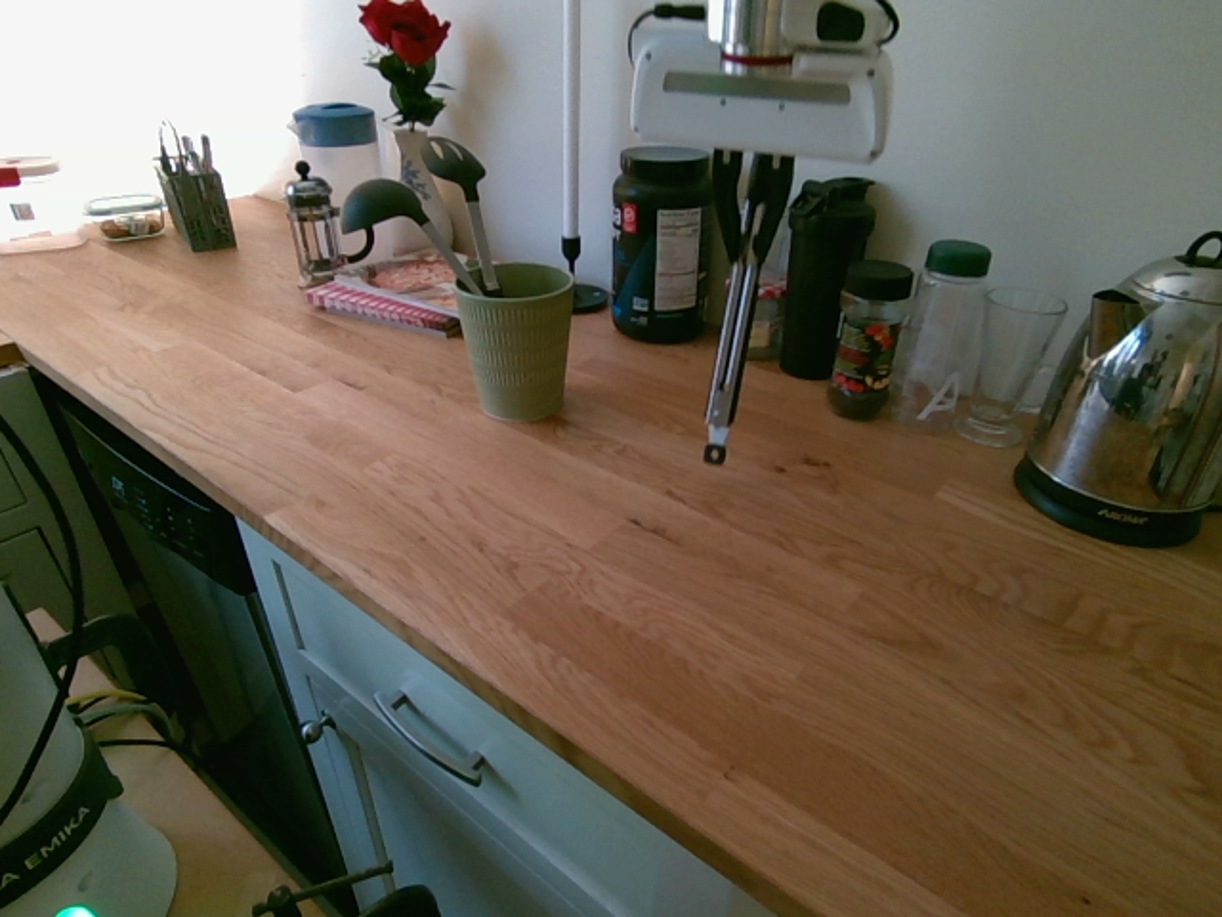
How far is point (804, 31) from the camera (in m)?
0.503
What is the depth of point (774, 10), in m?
0.498
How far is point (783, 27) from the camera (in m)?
0.503
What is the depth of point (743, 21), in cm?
50.8
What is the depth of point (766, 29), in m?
0.506
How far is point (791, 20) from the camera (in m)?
0.499
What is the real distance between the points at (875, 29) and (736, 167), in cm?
13.9
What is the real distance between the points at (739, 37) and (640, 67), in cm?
9.2
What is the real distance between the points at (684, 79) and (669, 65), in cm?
1.5
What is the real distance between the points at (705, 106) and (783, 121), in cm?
6.2
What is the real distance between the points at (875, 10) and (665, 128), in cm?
16.9
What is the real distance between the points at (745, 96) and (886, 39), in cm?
10.4
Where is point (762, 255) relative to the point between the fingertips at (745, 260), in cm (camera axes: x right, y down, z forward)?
1.1, 0.1, -2.1
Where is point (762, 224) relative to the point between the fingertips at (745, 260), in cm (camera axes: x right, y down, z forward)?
0.8, -2.0, -3.6
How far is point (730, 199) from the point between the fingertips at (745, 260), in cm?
5.8
